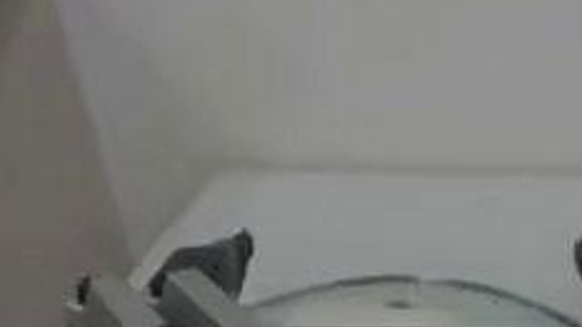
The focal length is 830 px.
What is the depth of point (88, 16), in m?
0.737
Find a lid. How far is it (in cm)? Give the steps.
Position in the image: (408, 303)
Edges: (263, 300), (543, 305)
Apparent size = sqrt((543 - 263)^2 + (305 - 300)^2) = 280 px
Physical size: about 17.7 cm
Depth = focal length * physical size / apparent size = 830 * 17.7 / 280 = 52.5 cm
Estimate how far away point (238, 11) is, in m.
0.712
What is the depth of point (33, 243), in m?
0.806
